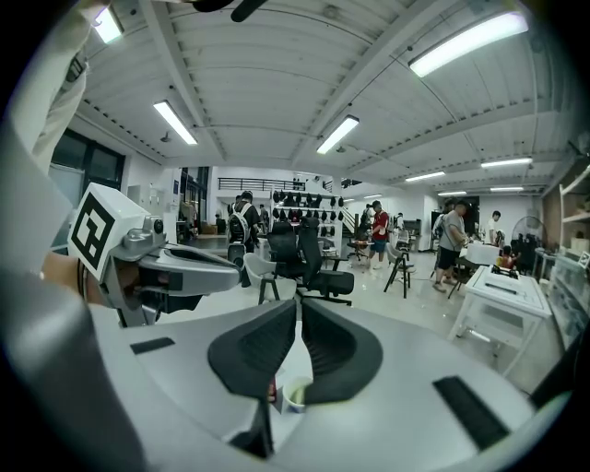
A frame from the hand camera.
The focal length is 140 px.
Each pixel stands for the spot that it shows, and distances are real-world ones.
| distance between point (179, 213) and point (351, 123) | 5.81 metres. |
| direct distance point (417, 194)–point (231, 227) | 5.64 metres. |
| point (387, 142) depth | 2.43 metres. |
| point (417, 194) z-depth | 3.93 metres. |
| extra camera distance point (179, 213) compared to point (266, 252) | 1.80 metres. |
| dist point (387, 142) to point (388, 147) | 0.27 metres. |
| point (231, 227) depth from viewpoint | 1.97 metres. |
| point (388, 147) z distance from camera | 2.64 metres. |
